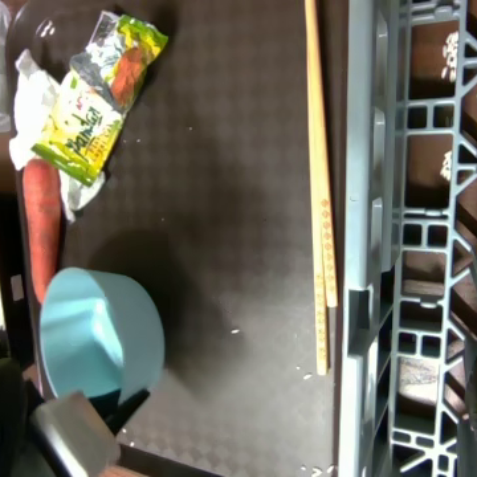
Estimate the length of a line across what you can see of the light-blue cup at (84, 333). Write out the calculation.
Actual size ≈ 9.8 cm
Edges: (40, 329), (163, 341)
Size in the image = √((163 - 40)² + (341 - 329)²) = 124 px
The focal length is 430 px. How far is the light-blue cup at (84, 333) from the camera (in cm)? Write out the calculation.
Distance from the camera = focal length × actual size / size in the image = 430 × 9.8 / 124 = 34.0 cm
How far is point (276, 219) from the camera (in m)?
0.297
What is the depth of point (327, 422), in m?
0.305
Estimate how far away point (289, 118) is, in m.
0.282
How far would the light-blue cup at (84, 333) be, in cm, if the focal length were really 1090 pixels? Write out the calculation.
Distance from the camera = focal length × actual size / size in the image = 1090 × 9.8 / 124 = 86.1 cm
